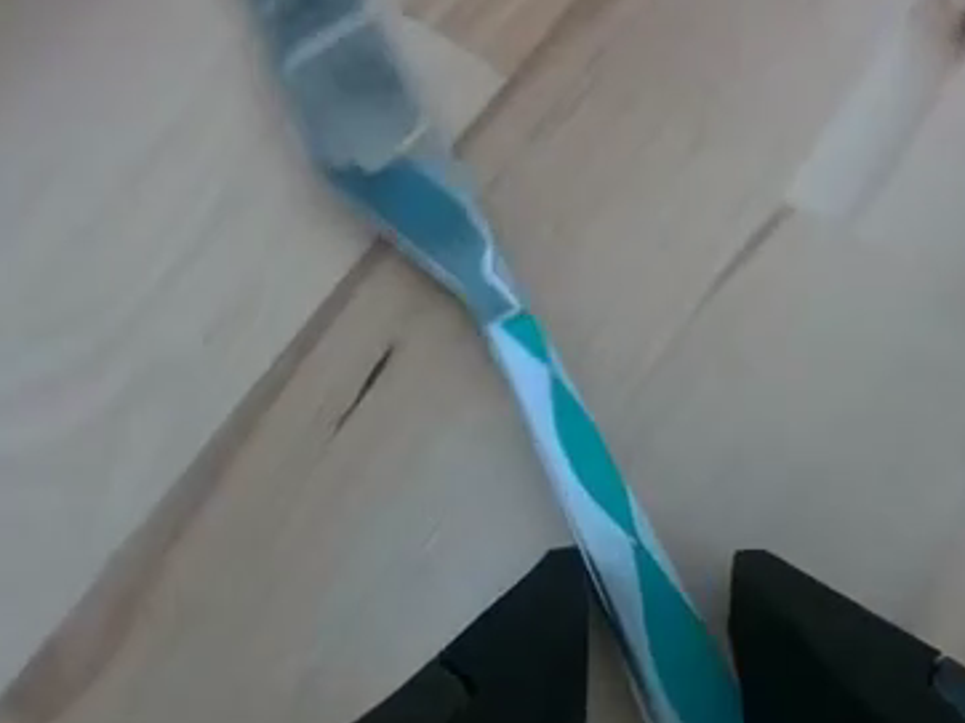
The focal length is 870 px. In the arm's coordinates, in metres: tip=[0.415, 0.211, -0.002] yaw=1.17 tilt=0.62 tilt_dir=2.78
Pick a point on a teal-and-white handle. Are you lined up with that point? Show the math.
Teal-and-white handle: pixel (614, 529)
Where the gripper would land if it went straight down: (661, 591)
Gap right in the image: about -0.005 m
Gap up in the image: about 0.005 m
Image right, in the arm's axes = (cos(yaw), sin(yaw)) = (cos(1.17), sin(1.17)) = (0.390, 0.921)
Image up, in the arm's axes = (-sin(yaw), cos(yaw)) = (-0.921, 0.390)
Move = gap right * image right + gap up * image up = -0.005 * (0.390, 0.921) + 0.005 * (-0.921, 0.390) = (-0.007, -0.003) m
Target = tip + move = (0.415, 0.211) + (-0.007, -0.003) = (0.408, 0.208) m
Distance to move = sqrt((-0.007)^2 + (-0.003)^2) = 0.008 m
Lined up (within 0.02 m)? 0.008 < 0.02, so yes
